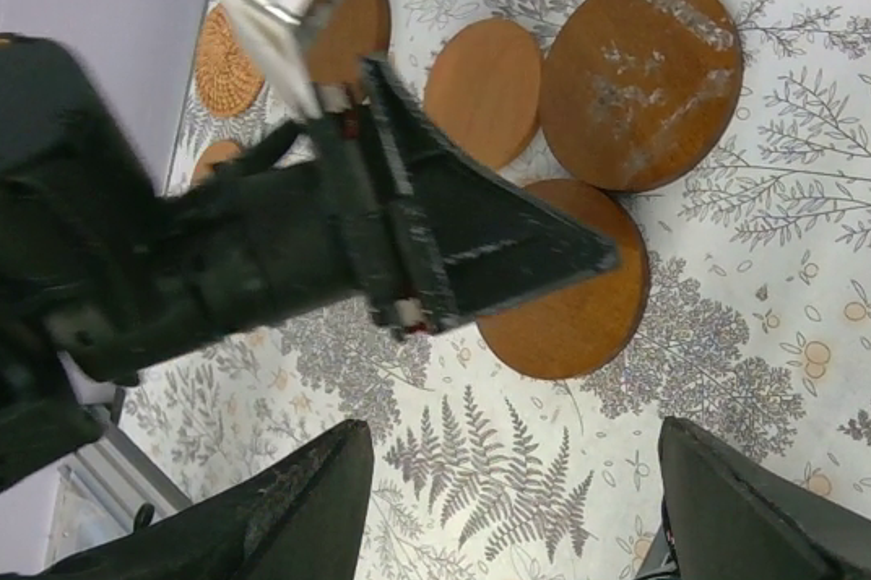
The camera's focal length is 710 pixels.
Prompt: How much further along its pointing direction must the tool tip go to reach the level of the brown coaster located at (642, 64)? Roughly is fine.
Response: approximately 0.25 metres

Prompt: In this picture, the orange coaster located at (485, 73) is left of the gripper or right?
Response: left

Prompt: Along the approach axis only, how far from the fingertips to the orange coaster located at (485, 73)? Roughly is fine.
Response: approximately 0.31 metres

Prompt: Which direction, left or right, aligns the end effector with the brown coaster located at (642, 64)?
Response: right

